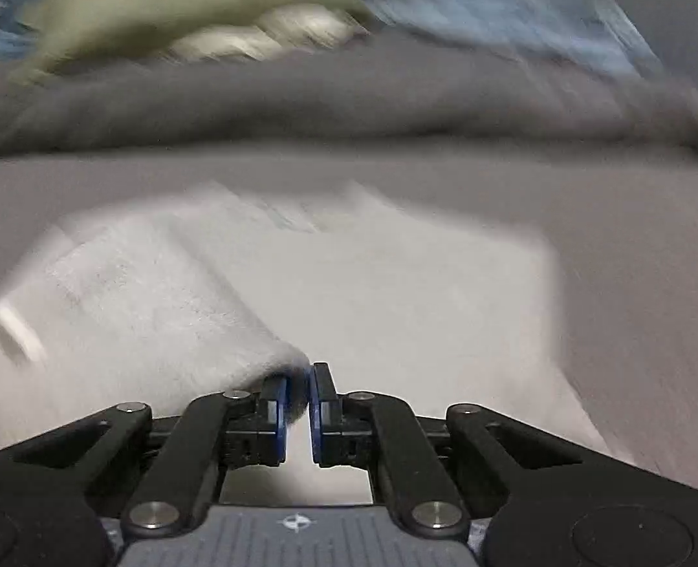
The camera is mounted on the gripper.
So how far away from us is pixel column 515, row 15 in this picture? around 90.6 centimeters
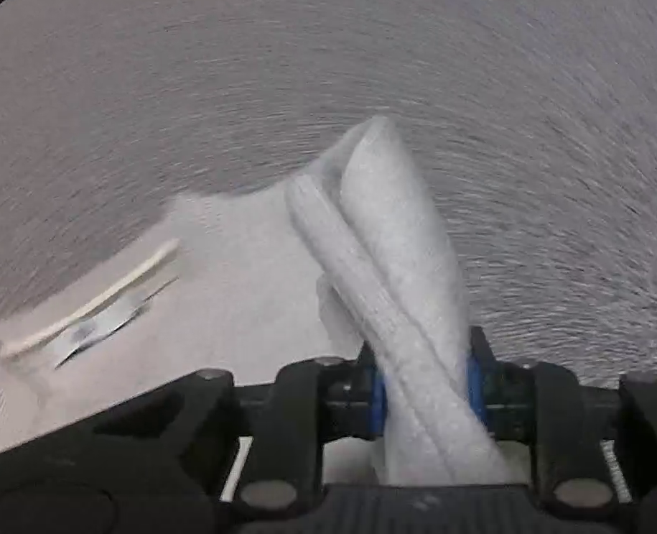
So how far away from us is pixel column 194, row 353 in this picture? around 30.5 centimeters
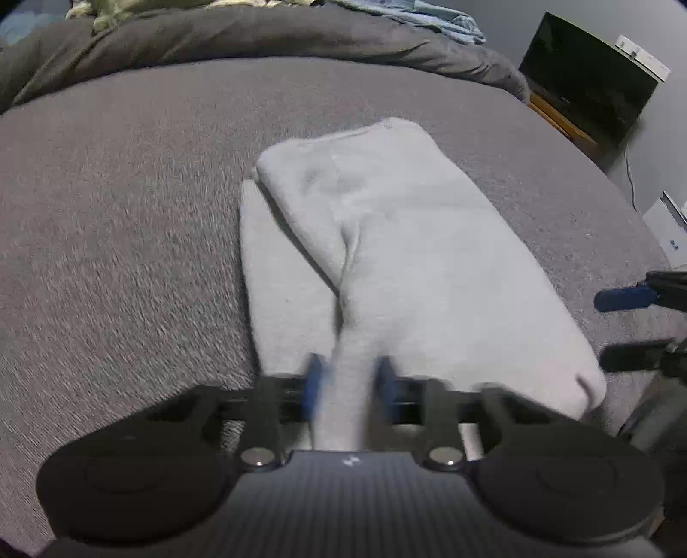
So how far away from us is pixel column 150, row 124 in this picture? around 38.4 centimeters
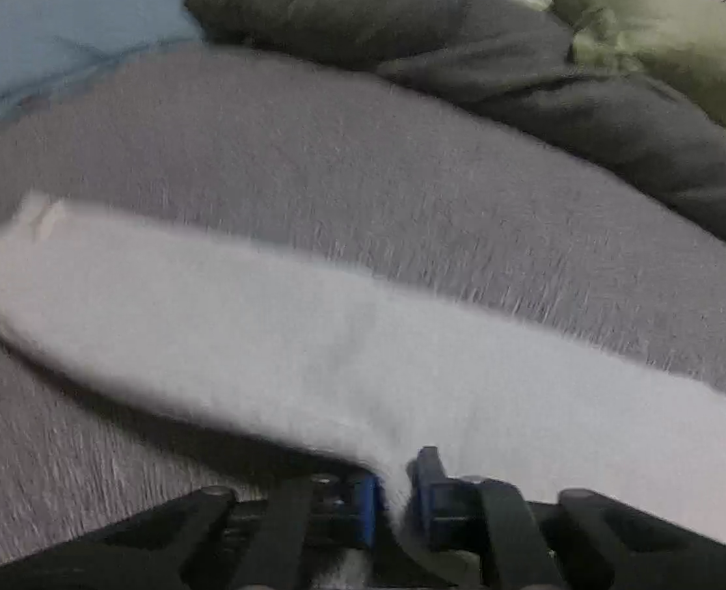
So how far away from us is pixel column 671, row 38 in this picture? around 49.9 centimeters
